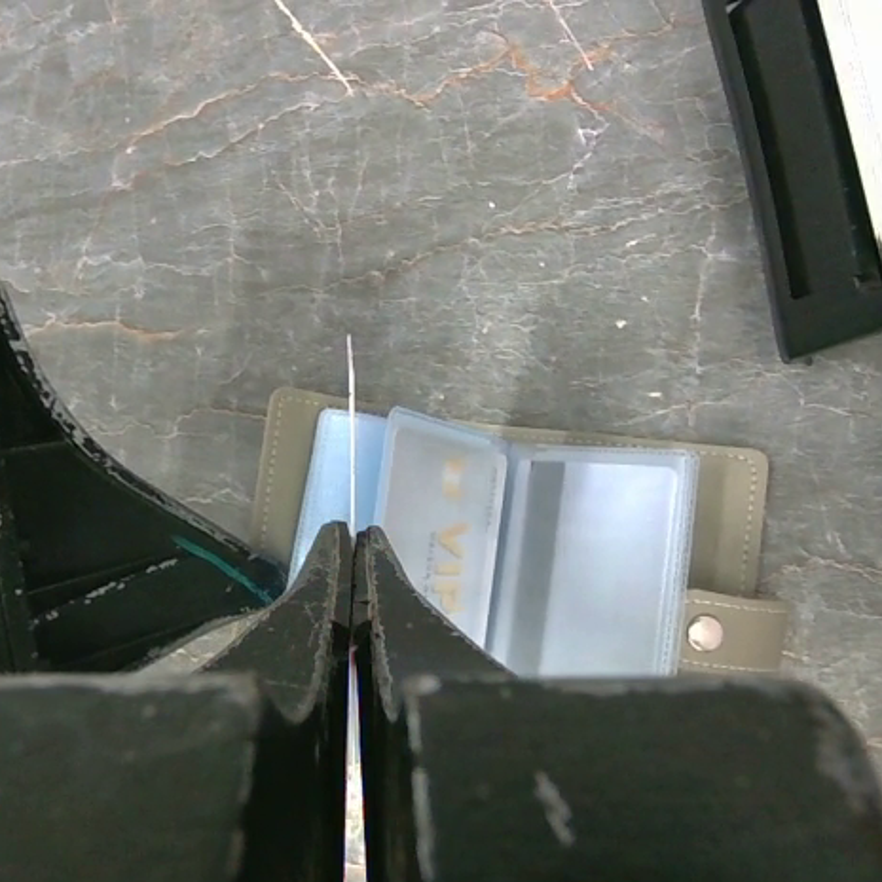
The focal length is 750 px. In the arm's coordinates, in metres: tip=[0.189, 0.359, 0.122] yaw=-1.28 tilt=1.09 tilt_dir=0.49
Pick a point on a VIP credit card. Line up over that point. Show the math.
VIP credit card: at (444, 469)
Going straight down, the gripper lands at: (434, 556)
Error right in the picture ≈ 0.003 m
Error up in the picture ≈ 0.024 m
Picture right, in the arm's axes = (cos(yaw), sin(yaw)) = (cos(-1.28), sin(-1.28)) = (0.287, -0.958)
Picture up, in the arm's axes = (-sin(yaw), cos(yaw)) = (0.958, 0.287)
Move = error right * picture right + error up * picture up = 0.003 * (0.287, -0.958) + 0.024 * (0.958, 0.287) = (0.024, 0.004) m
Goal = tip + move = (0.189, 0.359) + (0.024, 0.004) = (0.213, 0.363) m
Distance to move = sqrt(0.024^2 + 0.004^2) = 0.024 m
Already lined up (within 0.02 m)? 0.024 >= 0.02, so no
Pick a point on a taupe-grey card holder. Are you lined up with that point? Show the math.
Taupe-grey card holder: at (731, 503)
Going straight down, the gripper lands at: (434, 556)
Error right in the picture ≈ 0.082 m
Error up in the picture ≈ 0.015 m
Picture right, in the arm's axes = (cos(yaw), sin(yaw)) = (cos(-1.28), sin(-1.28)) = (0.287, -0.958)
Picture up, in the arm's axes = (-sin(yaw), cos(yaw)) = (0.958, 0.287)
Move = error right * picture right + error up * picture up = 0.082 * (0.287, -0.958) + 0.015 * (0.958, 0.287) = (0.038, -0.074) m
Goal = tip + move = (0.189, 0.359) + (0.038, -0.074) = (0.227, 0.285) m
Distance to move = sqrt(0.038^2 + (-0.074)^2) = 0.083 m
Lined up (within 0.02 m)? 0.083 >= 0.02, so no
